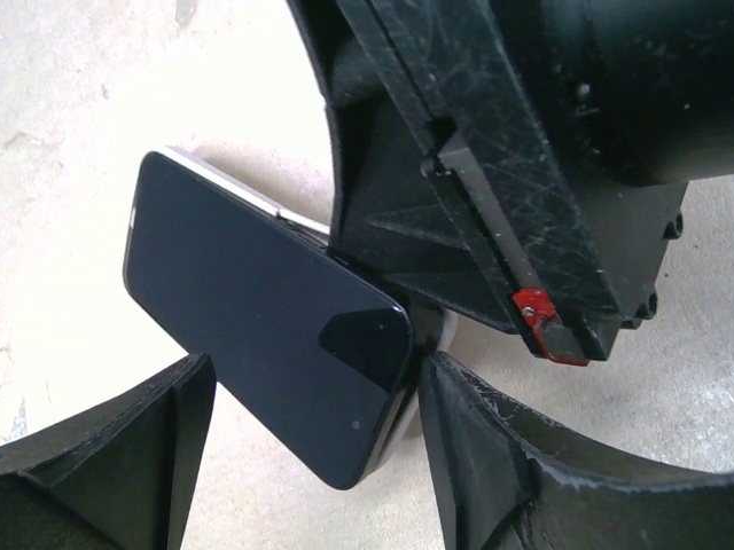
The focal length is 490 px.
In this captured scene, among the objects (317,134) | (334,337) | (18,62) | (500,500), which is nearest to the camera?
(500,500)

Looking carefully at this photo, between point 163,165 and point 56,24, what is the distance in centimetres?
13.3

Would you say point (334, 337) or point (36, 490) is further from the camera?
point (334, 337)

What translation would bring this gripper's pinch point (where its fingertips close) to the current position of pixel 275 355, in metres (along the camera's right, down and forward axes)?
(-0.017, 0.002, 0.024)

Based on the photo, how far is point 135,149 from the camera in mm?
234

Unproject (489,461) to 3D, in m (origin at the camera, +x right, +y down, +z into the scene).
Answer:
(0.022, 0.034, 0.090)

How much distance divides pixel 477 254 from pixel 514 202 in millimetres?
17

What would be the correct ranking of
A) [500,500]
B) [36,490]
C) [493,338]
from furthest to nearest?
[493,338]
[500,500]
[36,490]

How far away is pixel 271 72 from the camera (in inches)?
8.28

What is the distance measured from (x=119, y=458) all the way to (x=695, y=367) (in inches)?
6.60

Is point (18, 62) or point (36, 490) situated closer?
point (36, 490)

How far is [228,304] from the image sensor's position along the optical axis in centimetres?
18.4

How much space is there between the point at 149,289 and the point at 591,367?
0.178 metres

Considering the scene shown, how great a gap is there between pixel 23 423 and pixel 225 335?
0.542 ft

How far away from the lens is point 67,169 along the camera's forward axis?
24.9cm

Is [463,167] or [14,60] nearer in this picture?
[463,167]

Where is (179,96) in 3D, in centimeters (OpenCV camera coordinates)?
(-8.8, -8.3, 22.6)

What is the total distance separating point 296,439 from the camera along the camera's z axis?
16.9cm

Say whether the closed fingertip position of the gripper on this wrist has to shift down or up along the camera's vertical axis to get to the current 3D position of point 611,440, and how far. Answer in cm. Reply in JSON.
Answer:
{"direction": "down", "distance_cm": 3.0}

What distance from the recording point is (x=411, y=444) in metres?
0.191

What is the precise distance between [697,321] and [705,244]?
0.025m

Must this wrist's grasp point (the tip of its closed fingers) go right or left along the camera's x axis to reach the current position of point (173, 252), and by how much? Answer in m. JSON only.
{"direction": "left", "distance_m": 0.064}

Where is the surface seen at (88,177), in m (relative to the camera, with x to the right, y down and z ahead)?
(-0.142, -0.050, 0.244)

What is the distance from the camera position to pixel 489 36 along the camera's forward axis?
2.07 inches

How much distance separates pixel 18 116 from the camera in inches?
10.28

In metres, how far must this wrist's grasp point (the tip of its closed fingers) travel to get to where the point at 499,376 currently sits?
0.072

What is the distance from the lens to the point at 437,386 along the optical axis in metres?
0.134
